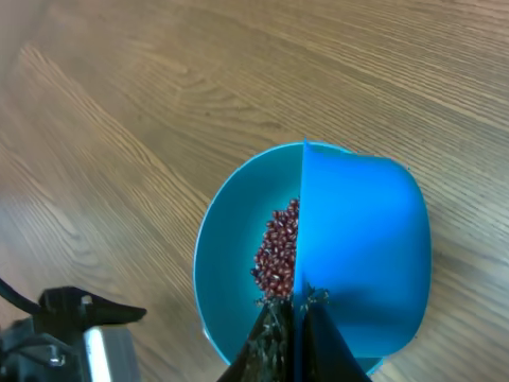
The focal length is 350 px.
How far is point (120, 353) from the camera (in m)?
0.195
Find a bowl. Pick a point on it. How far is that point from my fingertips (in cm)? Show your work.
Where the fingertips would meet: at (302, 315), depth: about 9.5 cm
Bowl: at (262, 185), depth: about 28.7 cm
Forward = object depth - fingertip depth = 28.7 - 9.5 = 19.2 cm
Right of the fingertips: about -3.4 cm
Down from the fingertips: about -3.8 cm
Distance = sqrt(forward^2 + right^2 + down^2) = sqrt(19.2^2 + (-3.4)^2 + (-3.8)^2) = 19.9 cm
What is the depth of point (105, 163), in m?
0.502
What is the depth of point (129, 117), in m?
0.502
